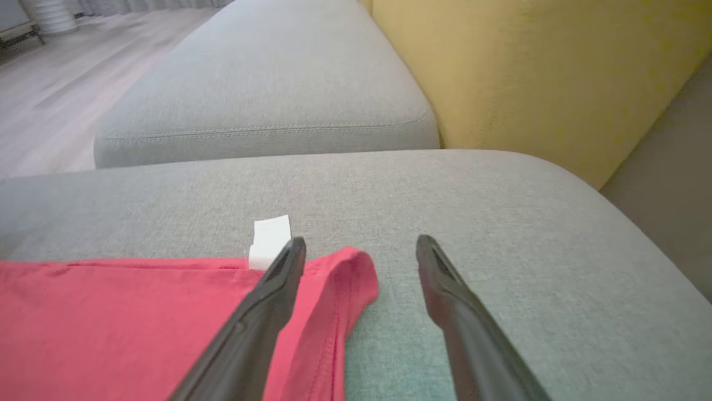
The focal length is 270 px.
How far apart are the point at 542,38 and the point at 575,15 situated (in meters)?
0.036

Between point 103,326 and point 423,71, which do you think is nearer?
point 103,326

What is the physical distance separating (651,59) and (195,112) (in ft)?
1.984

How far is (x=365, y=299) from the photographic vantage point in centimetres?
15.8

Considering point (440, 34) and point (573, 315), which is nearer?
point (573, 315)

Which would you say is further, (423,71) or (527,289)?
(423,71)

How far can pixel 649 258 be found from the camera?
0.696ft

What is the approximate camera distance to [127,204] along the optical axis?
22.2 cm

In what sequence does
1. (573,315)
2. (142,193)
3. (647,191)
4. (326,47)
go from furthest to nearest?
(326,47)
(647,191)
(142,193)
(573,315)

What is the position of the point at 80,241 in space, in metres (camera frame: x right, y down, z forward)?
(-0.198, 0.014, 0.189)

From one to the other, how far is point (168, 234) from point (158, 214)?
1.15 inches

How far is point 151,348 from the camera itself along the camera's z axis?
0.138m

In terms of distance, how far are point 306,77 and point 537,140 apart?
369 mm

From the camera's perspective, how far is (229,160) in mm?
293

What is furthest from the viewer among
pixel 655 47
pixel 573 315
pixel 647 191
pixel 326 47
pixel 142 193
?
pixel 326 47

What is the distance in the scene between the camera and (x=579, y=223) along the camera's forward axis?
0.230 metres

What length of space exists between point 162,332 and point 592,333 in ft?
0.806

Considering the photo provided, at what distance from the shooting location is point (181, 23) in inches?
86.56

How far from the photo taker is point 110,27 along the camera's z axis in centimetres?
216.9

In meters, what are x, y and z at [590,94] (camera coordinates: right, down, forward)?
(0.305, -0.167, 0.345)

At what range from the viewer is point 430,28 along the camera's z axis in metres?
0.512

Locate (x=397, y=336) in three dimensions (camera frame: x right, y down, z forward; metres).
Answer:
(0.023, 0.063, 0.151)

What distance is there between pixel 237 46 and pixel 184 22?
2.432 meters
